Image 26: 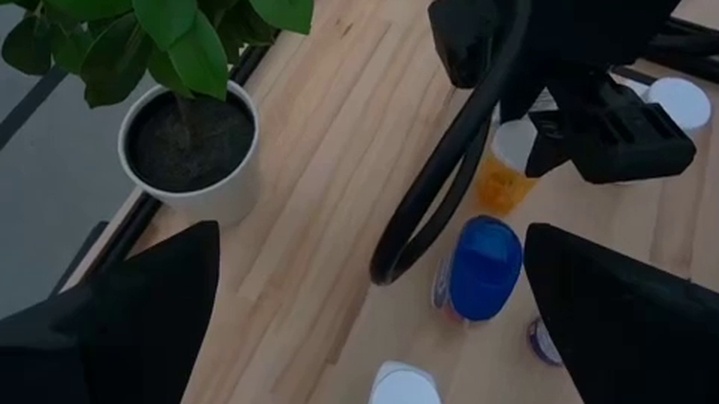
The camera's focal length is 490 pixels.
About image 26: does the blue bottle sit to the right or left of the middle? right
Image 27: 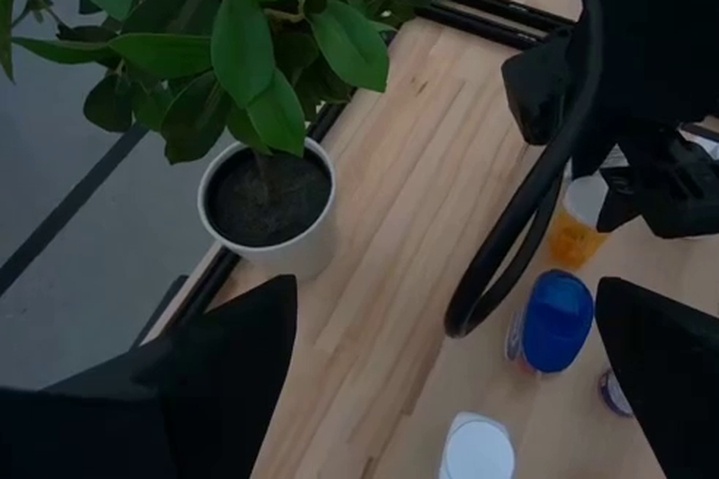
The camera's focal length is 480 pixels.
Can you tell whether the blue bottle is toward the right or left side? right
